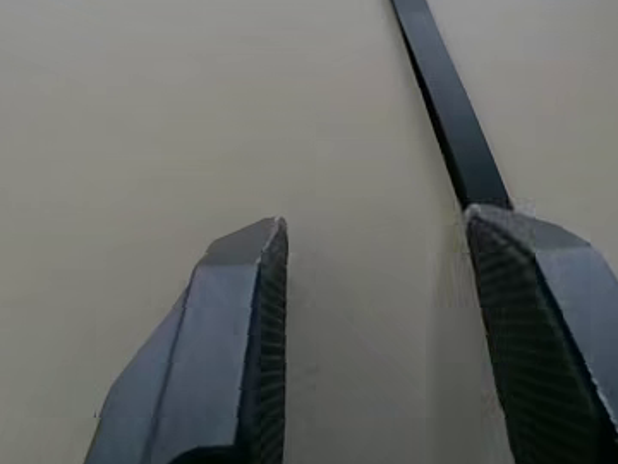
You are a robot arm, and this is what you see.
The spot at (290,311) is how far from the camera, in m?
0.095 meters
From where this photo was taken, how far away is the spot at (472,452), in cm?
8.3 centimeters
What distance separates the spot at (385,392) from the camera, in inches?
3.4 inches
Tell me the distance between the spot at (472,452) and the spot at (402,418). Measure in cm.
0.9 centimeters
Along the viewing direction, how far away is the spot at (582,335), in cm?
7.0 centimeters
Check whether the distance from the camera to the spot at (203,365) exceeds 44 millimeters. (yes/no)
yes
